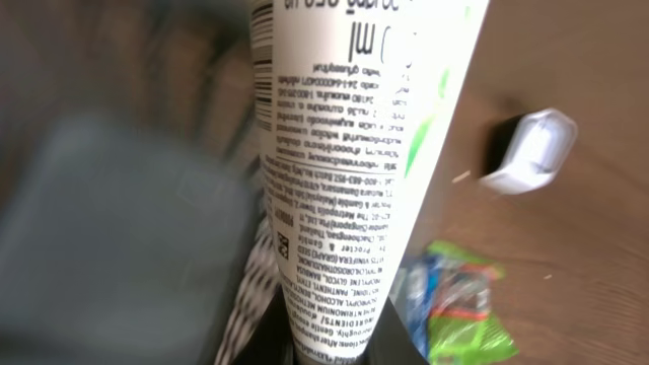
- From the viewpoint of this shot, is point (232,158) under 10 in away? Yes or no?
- no
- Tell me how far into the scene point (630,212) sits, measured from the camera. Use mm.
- 735 mm
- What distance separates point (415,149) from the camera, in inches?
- 2.7 in
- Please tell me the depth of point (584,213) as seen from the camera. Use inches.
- 26.6 in
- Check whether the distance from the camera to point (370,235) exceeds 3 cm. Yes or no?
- yes
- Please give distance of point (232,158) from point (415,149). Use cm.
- 37.5 cm
